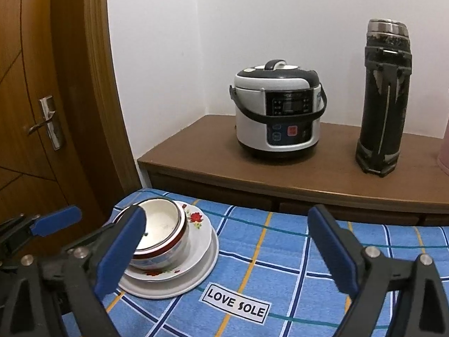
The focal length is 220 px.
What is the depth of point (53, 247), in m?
0.450
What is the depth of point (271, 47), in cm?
66.4
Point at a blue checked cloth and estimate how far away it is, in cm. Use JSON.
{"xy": [178, 330], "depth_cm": 20.0}
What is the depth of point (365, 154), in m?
0.404
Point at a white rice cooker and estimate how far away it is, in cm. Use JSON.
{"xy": [279, 100], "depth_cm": 41.2}
